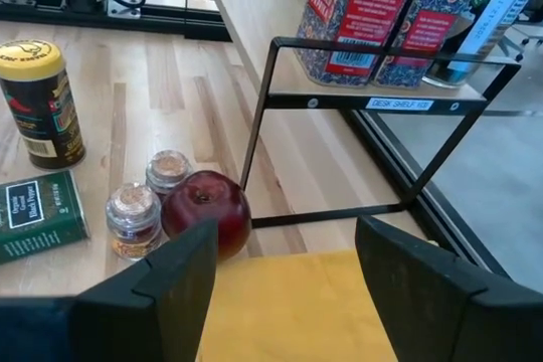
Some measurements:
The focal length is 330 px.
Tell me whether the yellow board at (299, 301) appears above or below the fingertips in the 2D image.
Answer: below
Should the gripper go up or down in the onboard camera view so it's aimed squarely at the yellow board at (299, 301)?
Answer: down
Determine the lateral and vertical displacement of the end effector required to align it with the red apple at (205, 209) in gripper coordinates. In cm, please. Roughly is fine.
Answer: 5 to the left / 5 down
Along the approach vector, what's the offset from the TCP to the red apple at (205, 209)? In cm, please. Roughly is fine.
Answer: 11
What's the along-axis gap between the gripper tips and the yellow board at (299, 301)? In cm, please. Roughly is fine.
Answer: 12
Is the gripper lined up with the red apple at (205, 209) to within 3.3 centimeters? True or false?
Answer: false
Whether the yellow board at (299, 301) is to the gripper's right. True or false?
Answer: true
